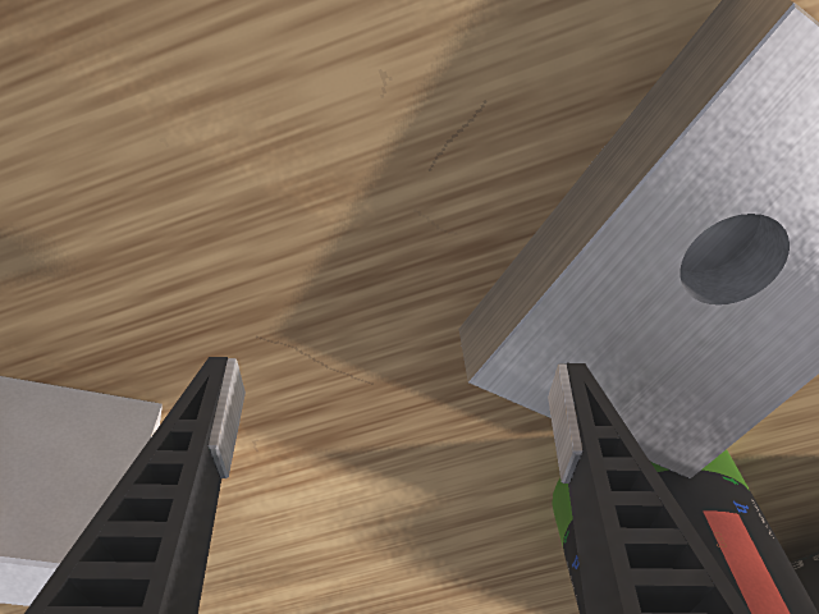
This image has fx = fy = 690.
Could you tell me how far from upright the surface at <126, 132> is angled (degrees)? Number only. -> 90
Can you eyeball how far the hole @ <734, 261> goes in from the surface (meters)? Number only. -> 0.013
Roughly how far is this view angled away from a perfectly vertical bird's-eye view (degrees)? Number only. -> 36
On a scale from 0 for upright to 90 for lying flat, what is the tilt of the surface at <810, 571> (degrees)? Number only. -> 35
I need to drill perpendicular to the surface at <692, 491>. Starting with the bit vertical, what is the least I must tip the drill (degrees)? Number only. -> 90
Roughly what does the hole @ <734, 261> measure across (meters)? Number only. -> 0.021
